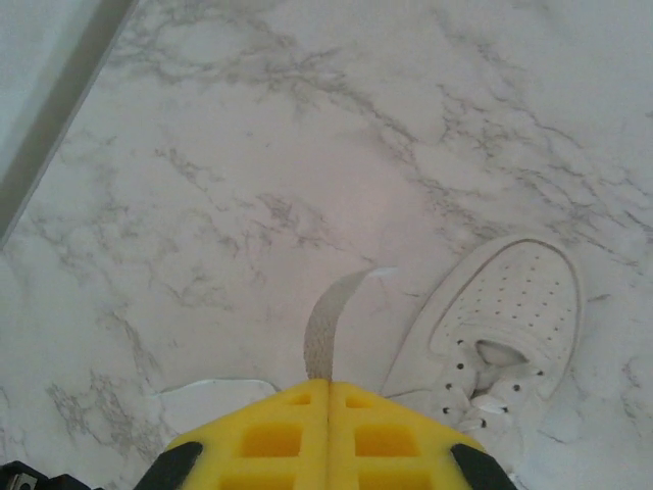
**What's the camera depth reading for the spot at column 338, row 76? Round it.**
~38 cm.

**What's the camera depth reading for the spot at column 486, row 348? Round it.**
~22 cm.

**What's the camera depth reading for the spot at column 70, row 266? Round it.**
~42 cm.

